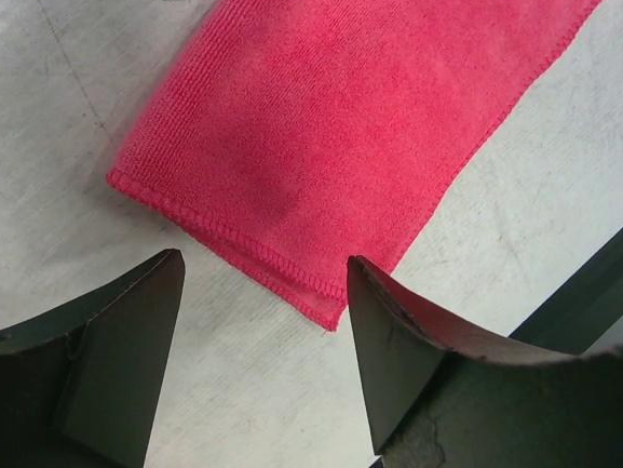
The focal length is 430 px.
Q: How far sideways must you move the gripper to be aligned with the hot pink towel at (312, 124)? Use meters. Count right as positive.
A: 0.018
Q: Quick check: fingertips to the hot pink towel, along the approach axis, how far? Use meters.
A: 0.051
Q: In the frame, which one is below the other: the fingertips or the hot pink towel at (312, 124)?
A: the fingertips
